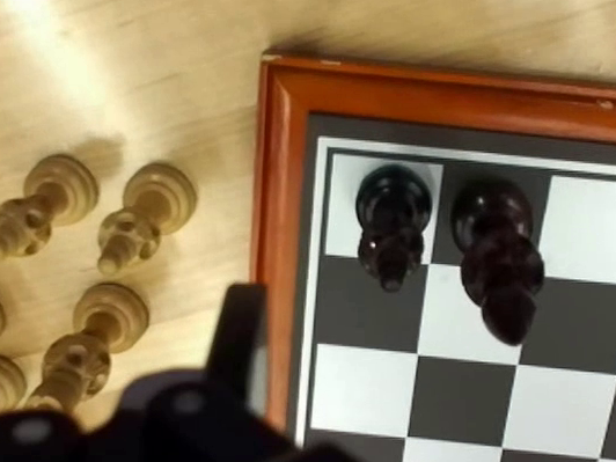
Between point column 202, row 307 and point column 269, row 442, the object deeper in the scene is point column 202, row 307.
The estimated depth of point column 504, row 42 from the camera is 0.305 m.
The segment joining point column 269, row 442 and point column 202, row 307 has a length of 0.259 m.
The estimated distance from point column 111, row 149 to point column 177, row 145 is 0.027 m.
Point column 38, row 394 sits 0.296 m from the camera.
By my estimate, point column 177, row 145 is 0.336 m from the camera.
The depth of point column 111, row 149 is 0.341 m.
